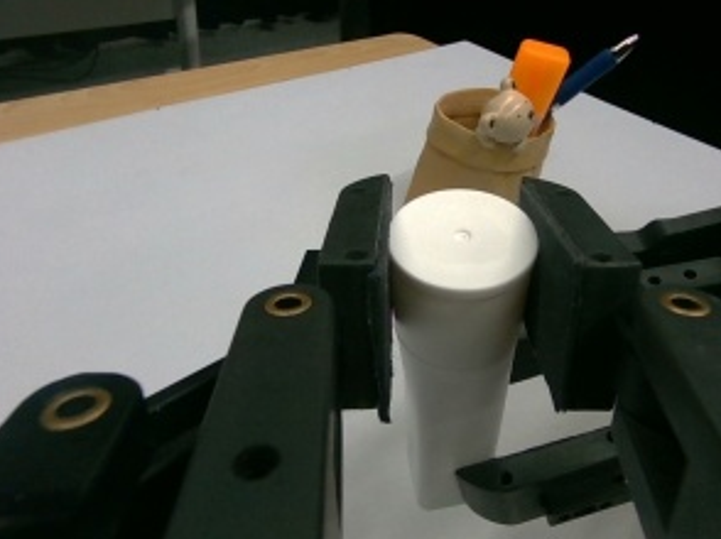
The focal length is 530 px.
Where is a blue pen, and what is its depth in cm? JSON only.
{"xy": [609, 57], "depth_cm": 29.8}
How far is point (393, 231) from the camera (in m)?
0.086
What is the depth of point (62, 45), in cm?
186.8
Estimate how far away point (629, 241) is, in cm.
16.5
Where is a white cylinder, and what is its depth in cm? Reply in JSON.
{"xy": [464, 243], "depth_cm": 8.3}
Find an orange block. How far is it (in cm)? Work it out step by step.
Pixel: (538, 69)
Edge pixels: (513, 66), (558, 86)
Span in pixels = sqrt((558 - 513)^2 + (86 - 66)^2) = 49 px
Actual span: about 2.6 cm
Distance = focal length * actual span / span in pixels = 530 * 2.6 / 49 = 28.1 cm
